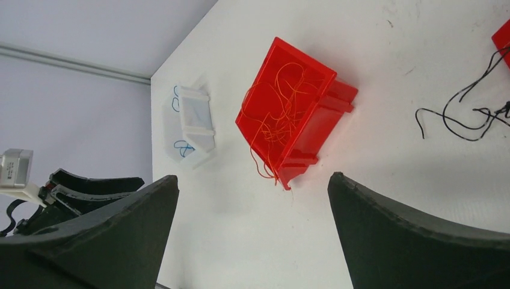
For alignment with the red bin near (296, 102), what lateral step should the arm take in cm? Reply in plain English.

Around 6.4 cm to the right.

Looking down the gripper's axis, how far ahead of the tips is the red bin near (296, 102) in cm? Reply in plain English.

Something like 22.4 cm.

